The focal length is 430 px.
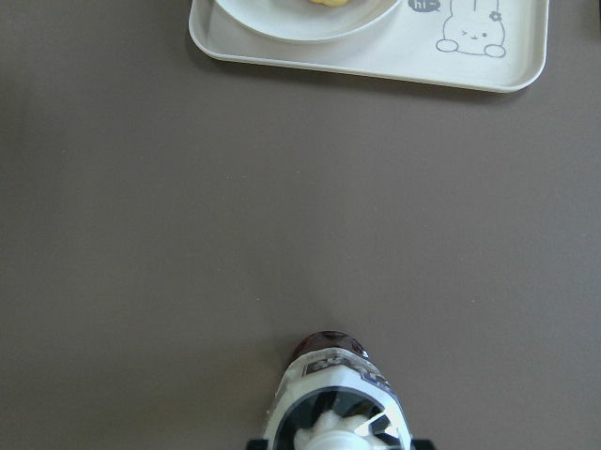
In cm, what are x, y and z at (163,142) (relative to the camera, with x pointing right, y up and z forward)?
(-11.9, 7.1, 37.5)

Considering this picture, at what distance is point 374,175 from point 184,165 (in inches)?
6.34

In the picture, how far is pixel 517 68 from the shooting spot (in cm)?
36.9

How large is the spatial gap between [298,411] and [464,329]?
210mm

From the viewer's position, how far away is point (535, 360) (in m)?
0.334

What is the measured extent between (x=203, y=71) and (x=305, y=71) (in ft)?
0.297

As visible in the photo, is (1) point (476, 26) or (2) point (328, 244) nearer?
(2) point (328, 244)

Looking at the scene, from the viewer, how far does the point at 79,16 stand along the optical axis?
1.305 ft

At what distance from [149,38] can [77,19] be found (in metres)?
0.072

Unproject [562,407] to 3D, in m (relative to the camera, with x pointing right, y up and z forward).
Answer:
(0.197, -0.139, 0.328)

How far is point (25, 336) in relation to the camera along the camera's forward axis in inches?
13.87

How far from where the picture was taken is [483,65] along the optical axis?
0.371m

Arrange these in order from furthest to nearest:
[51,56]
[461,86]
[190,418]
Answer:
[51,56], [461,86], [190,418]

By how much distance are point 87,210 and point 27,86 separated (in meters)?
0.131

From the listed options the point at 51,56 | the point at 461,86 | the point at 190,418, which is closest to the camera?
the point at 190,418

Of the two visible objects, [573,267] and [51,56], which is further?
[51,56]

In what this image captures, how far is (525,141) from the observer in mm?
362

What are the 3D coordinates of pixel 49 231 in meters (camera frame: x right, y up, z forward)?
(-0.213, -0.006, 0.366)

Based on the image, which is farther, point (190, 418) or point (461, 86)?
point (461, 86)

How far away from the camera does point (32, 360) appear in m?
0.349

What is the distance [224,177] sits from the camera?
1.205 feet

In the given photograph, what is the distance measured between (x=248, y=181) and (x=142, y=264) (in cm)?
11.1

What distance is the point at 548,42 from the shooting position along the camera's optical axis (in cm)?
37.5
